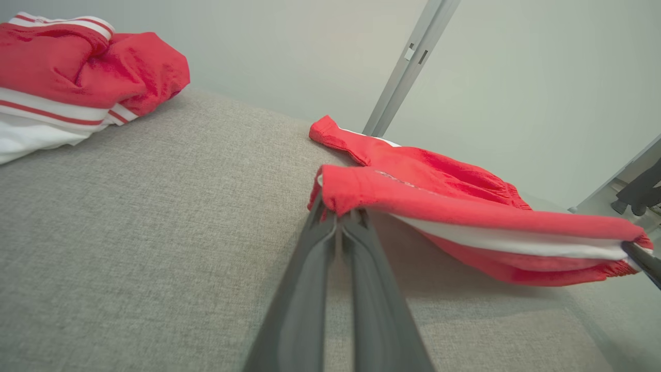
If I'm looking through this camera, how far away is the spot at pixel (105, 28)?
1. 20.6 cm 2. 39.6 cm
1
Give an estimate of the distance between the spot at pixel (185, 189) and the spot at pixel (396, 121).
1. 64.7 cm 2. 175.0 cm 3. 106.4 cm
1
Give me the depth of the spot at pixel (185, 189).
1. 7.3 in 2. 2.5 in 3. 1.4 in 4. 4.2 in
1
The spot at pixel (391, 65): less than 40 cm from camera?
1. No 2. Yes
1
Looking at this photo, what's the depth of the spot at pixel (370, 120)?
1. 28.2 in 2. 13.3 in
1
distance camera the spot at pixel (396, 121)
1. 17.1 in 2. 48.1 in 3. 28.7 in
3
